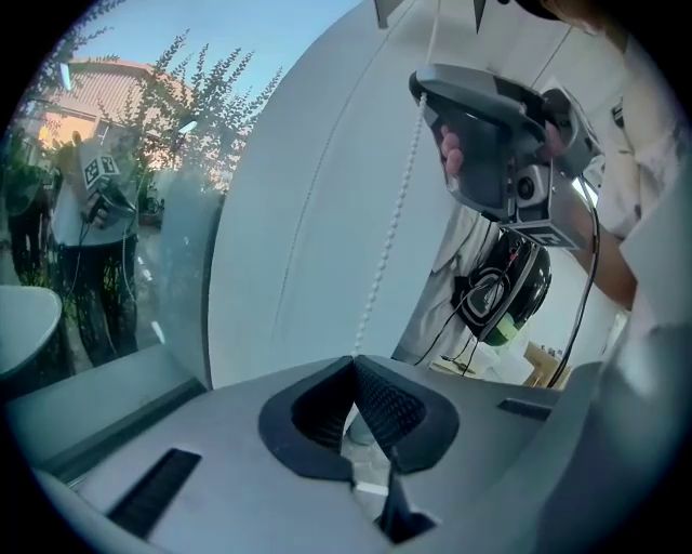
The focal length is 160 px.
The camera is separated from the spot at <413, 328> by 0.55 meters.
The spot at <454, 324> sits 0.54 meters from the camera.
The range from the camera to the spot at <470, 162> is 0.10 meters.
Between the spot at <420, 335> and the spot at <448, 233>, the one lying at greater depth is the spot at <420, 335>.
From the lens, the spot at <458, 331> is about 0.55 meters away.
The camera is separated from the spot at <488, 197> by 0.11 meters.
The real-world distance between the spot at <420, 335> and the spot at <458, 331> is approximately 0.17 meters.
